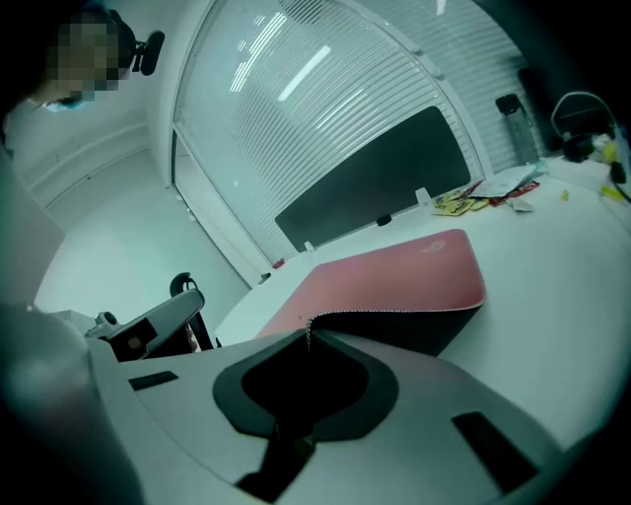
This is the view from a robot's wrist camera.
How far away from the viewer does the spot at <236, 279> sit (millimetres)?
1737
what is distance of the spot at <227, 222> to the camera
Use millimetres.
1485
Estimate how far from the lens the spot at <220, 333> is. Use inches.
21
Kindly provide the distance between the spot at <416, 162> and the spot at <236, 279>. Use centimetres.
198
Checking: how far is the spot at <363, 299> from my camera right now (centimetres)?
26
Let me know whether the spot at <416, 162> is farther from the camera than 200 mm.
Yep
